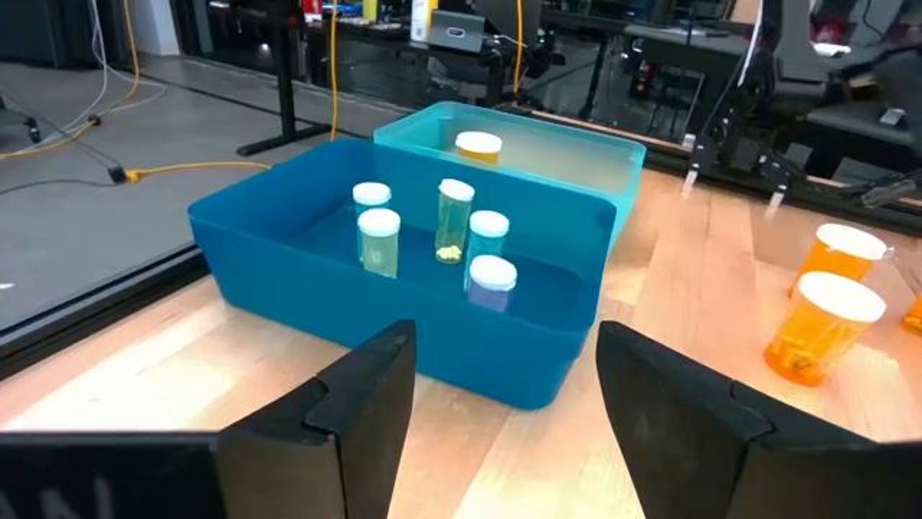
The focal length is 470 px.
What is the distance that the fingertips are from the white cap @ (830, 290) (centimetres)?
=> ~28.8cm
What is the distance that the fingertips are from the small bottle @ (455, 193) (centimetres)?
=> ~25.7cm
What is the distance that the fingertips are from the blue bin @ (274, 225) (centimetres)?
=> ~30.2cm
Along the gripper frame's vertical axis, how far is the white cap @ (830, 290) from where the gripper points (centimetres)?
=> 6.1cm down
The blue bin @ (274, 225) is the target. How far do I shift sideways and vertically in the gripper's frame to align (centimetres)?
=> 16.0cm left, 4.0cm down
